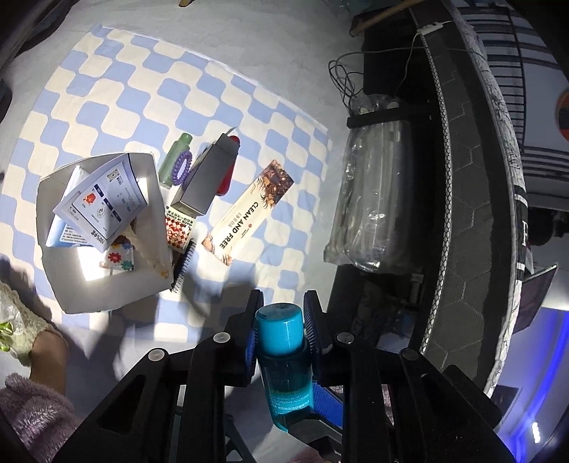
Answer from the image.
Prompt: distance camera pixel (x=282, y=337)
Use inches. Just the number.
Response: 3.5

